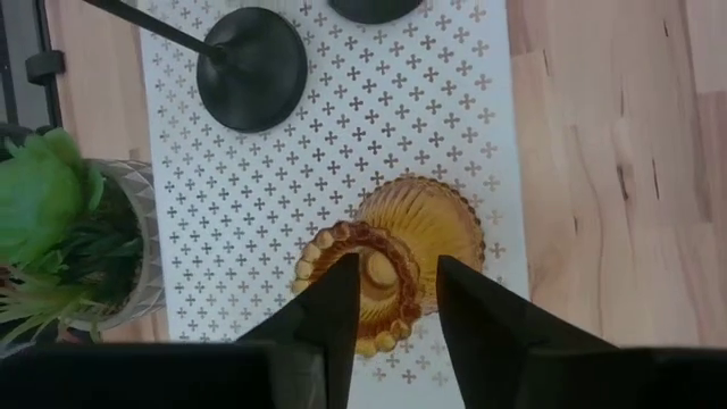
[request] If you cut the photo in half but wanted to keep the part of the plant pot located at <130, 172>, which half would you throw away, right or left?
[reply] Right
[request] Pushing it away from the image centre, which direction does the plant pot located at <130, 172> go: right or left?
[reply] Left
